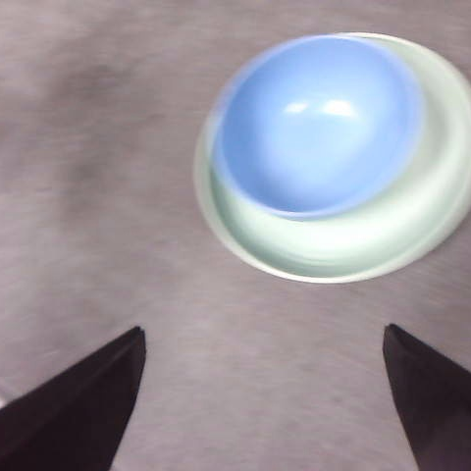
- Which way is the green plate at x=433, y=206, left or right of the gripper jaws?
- right
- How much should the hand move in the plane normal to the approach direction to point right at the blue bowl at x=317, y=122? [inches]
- 1.7 in right, 1.0 in up
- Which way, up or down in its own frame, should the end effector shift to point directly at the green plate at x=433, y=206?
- down
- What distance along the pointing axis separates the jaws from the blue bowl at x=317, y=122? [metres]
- 0.266 m
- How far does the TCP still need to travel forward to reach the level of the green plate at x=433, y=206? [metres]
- 0.191 m
